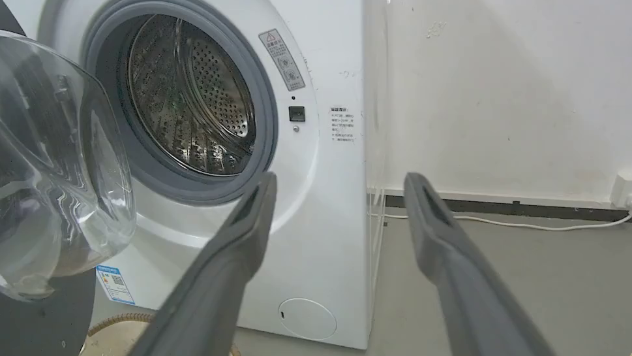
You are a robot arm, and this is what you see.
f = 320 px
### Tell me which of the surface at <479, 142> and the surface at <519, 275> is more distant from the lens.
The surface at <479, 142> sits farther back.

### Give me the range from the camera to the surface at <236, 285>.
I'd say 8.1 cm.

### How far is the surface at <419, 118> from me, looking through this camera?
That's 90.2 cm.

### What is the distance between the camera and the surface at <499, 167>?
Roughly 90.2 cm from the viewpoint.

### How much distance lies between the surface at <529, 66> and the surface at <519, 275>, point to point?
It comes to 52.2 cm.

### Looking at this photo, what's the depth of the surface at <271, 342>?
The depth is 67.4 cm.

